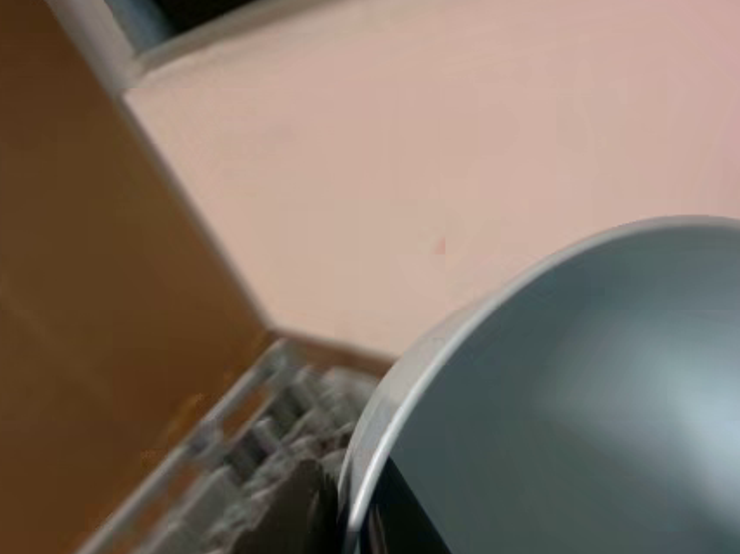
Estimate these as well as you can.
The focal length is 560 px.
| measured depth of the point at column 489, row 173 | 38.3 cm |
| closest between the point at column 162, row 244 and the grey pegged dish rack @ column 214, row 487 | the grey pegged dish rack @ column 214, row 487 |
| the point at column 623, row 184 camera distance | 33.2 cm |
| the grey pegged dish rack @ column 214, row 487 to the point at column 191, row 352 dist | 22.5 cm |
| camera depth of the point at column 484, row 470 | 13.3 cm |
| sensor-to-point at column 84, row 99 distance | 56.8 cm |
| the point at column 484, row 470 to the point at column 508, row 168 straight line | 27.3 cm |
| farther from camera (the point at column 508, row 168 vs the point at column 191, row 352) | the point at column 191, row 352 |
